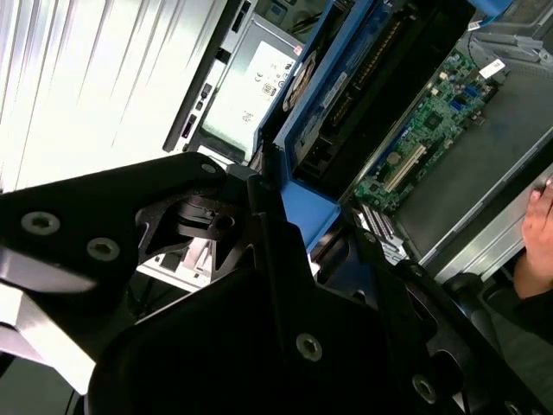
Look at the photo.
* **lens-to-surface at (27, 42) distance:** 45 cm
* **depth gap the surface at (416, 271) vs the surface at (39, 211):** 5 cm
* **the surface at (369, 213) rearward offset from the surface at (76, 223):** 45 cm
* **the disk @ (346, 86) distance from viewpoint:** 12 cm
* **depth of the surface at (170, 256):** 61 cm
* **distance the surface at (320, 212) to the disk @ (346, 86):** 5 cm
